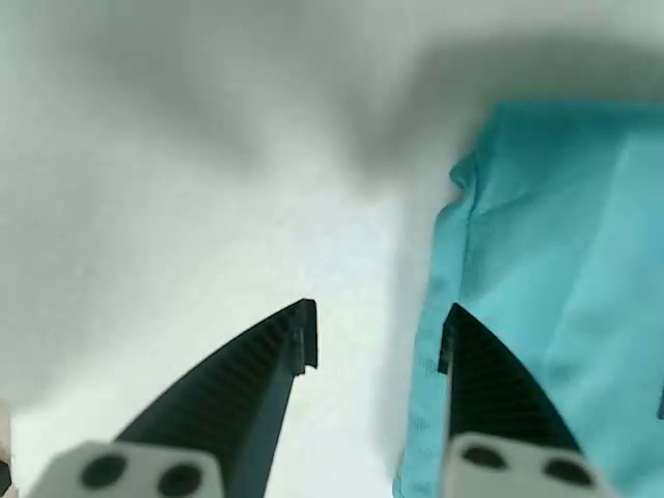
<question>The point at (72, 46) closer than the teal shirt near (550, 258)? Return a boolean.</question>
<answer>true</answer>
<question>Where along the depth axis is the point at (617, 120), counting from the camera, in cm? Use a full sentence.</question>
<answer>From where the picture was taken, the point at (617, 120) is about 14.6 cm away.</answer>
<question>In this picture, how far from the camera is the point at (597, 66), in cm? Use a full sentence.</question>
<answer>The point at (597, 66) has a depth from the camera of 13.5 cm.</answer>
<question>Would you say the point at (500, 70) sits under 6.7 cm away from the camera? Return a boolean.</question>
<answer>false</answer>
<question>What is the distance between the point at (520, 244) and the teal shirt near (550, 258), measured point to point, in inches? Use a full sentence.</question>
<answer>The segment joining the point at (520, 244) and the teal shirt near (550, 258) has a length of 0.5 in.</answer>
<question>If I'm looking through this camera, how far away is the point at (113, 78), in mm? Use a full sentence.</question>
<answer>The point at (113, 78) appears at a camera distance of 135 mm.</answer>
